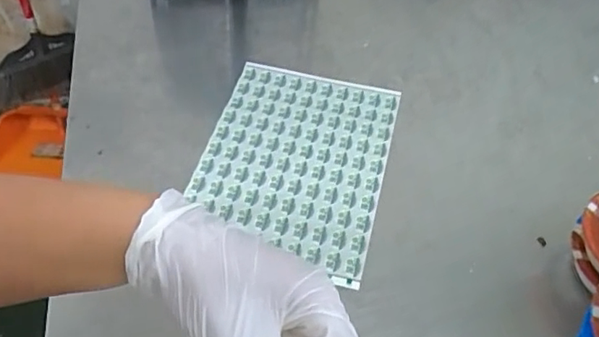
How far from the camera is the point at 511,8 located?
80.2 cm

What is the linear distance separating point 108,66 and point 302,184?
32.8cm

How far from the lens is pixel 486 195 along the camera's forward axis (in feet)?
2.024

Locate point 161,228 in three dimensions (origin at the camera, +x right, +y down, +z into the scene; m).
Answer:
(-0.067, 0.029, 0.272)

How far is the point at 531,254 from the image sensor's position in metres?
0.591

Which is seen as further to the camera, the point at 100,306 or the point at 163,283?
the point at 100,306

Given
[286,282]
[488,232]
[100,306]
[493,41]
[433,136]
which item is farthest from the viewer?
[493,41]

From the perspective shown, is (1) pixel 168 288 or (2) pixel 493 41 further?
(2) pixel 493 41

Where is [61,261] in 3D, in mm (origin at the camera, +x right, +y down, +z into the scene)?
(-125, 49, 291)

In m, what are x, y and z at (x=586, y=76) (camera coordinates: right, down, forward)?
(0.380, -0.122, 0.736)

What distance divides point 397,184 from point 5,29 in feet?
4.171

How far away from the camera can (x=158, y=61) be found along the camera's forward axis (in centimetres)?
72.8

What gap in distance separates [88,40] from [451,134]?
49.9 cm

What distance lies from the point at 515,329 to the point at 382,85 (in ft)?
1.097

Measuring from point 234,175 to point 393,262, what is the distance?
202 millimetres

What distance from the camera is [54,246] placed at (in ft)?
0.945

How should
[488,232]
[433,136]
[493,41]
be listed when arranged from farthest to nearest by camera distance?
[493,41], [433,136], [488,232]

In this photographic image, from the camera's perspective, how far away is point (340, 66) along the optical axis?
0.780 meters

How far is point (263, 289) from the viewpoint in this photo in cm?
26.4

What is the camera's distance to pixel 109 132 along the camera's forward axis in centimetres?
70.5

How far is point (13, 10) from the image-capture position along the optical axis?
1.412 meters

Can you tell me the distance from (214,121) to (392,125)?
0.716 ft

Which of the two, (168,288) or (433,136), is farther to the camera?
(433,136)
